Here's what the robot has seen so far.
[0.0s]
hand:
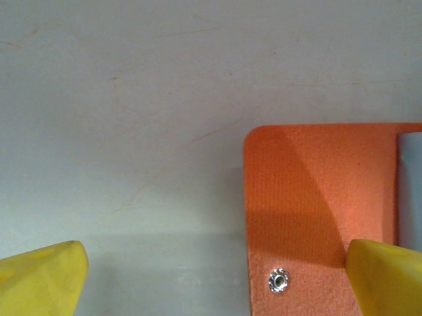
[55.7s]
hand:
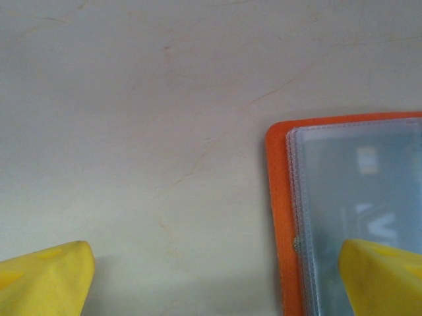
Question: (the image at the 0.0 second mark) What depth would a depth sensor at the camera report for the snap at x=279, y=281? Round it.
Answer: 9 cm from the camera.

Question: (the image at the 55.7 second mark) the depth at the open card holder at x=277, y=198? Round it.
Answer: Maybe 11 cm.

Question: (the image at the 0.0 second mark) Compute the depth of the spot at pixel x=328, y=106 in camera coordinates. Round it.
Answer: About 11 cm from the camera.

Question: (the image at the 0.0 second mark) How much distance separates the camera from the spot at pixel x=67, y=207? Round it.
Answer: 12 cm from the camera.

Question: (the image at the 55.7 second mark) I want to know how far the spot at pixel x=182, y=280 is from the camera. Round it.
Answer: Approximately 11 cm.

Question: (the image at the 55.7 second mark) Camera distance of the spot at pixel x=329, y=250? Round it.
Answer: 11 cm or so.

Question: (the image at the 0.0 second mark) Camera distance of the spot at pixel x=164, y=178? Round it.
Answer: It's 12 cm away.

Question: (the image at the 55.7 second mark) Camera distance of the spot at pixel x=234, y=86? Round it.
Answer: About 12 cm from the camera.

